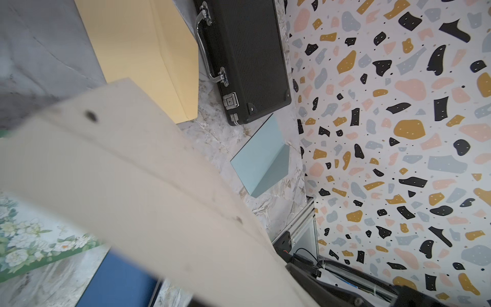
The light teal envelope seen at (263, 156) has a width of 13.6 cm.
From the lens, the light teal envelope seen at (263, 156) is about 49.1 cm away.
